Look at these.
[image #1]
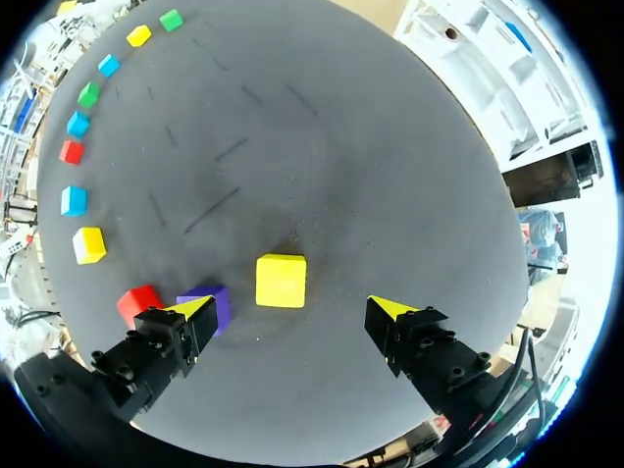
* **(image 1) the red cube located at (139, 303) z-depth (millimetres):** 117
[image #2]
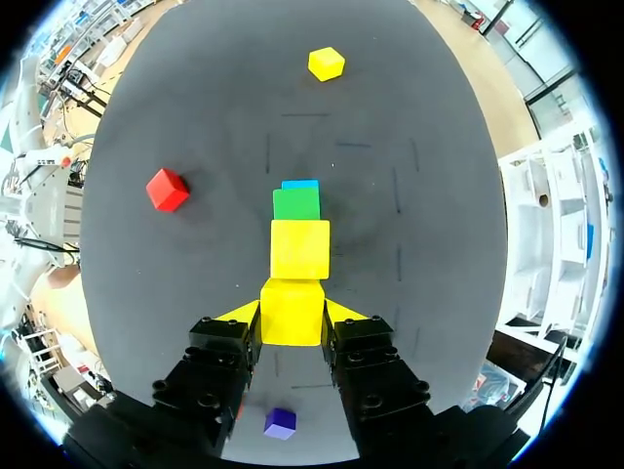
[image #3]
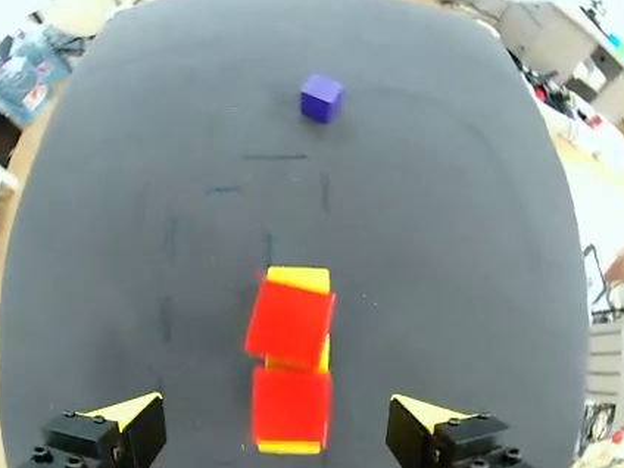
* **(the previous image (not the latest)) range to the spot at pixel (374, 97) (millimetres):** 200
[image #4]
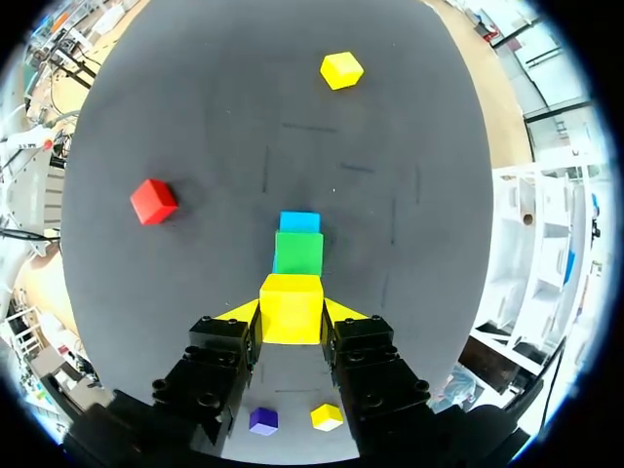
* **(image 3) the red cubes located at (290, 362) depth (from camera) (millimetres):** 108
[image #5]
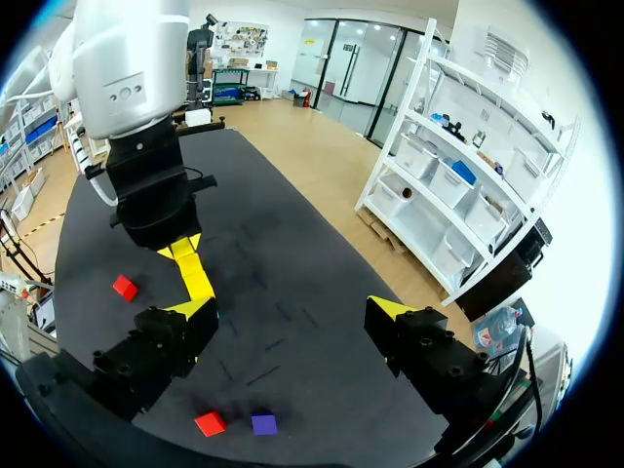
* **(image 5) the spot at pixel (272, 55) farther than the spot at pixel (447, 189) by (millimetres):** 1650
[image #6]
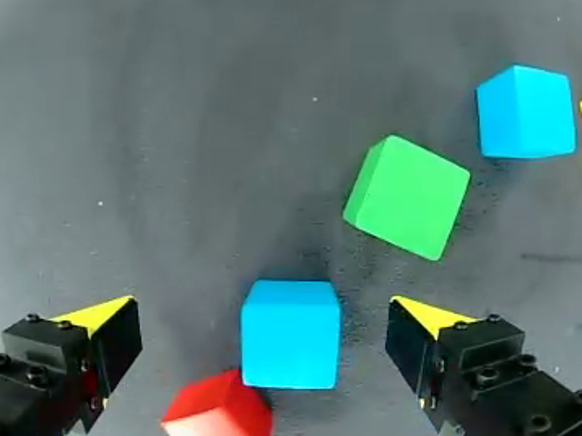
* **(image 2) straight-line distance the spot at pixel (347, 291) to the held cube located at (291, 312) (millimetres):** 111
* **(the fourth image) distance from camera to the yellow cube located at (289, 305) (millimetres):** 94
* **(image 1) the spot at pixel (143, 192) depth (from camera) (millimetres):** 145
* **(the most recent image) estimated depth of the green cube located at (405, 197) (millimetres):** 94
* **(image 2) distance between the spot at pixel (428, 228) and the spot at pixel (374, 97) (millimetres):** 165
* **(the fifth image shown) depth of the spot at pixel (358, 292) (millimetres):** 376
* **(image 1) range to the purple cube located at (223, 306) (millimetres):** 136
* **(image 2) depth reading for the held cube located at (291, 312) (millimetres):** 94
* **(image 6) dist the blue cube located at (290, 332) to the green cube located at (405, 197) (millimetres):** 51
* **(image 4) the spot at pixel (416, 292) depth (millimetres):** 206
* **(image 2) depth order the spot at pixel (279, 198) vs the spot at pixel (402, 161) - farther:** spot at pixel (402, 161)
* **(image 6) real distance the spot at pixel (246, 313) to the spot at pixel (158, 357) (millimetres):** 64
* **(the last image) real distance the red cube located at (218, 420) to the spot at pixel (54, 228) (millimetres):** 108
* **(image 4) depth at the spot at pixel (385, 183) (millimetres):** 194
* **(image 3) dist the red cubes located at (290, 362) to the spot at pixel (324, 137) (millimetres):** 226
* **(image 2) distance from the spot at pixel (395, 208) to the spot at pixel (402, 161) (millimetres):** 54
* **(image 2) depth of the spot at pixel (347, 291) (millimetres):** 191
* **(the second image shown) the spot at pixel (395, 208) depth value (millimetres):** 194
